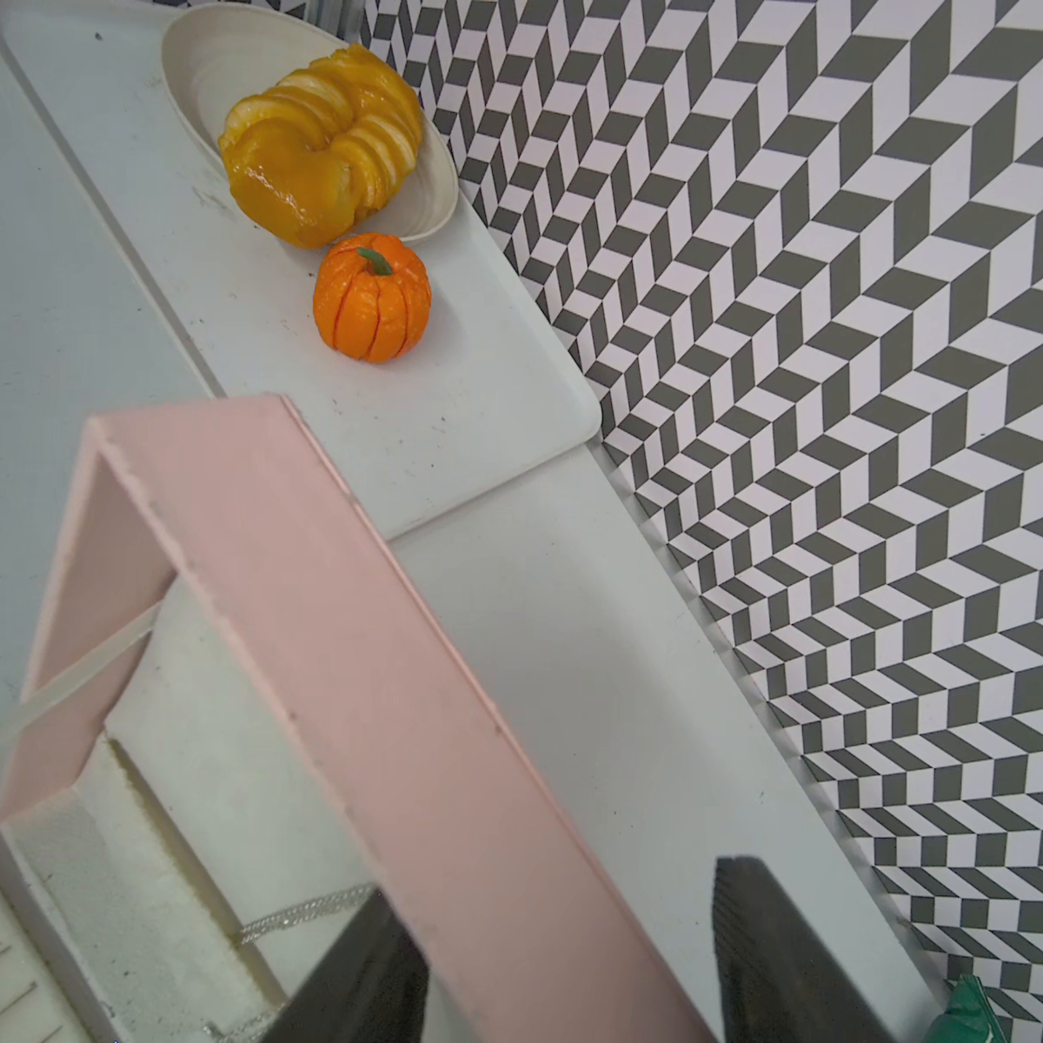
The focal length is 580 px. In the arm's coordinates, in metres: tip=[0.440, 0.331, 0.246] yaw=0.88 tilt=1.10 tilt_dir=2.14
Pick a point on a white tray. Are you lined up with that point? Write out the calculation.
White tray: pixel (476, 434)
Going straight down, the gripper lands at: (282, 901)
Gap right in the image ≈ 0.077 m
Gap up in the image ≈ 0.279 m
Image right, in the arm's axes = (cos(yaw), sin(yaw)) = (cos(0.88), sin(0.88)) = (0.637, 0.771)
Image up, in the arm's axes = (-sin(yaw), cos(yaw)) = (-0.771, 0.637)
Move = gap right * image right + gap up * image up = 0.077 * (0.637, 0.771) + 0.279 * (-0.771, 0.637) = (-0.166, 0.237) m
Target = tip + move = (0.440, 0.331) + (-0.166, 0.237) = (0.274, 0.568) m
Distance to move = sqrt((-0.166)^2 + 0.237^2) = 0.289 m
Lined up (within 0.02 m)? 0.289 >= 0.02, so no
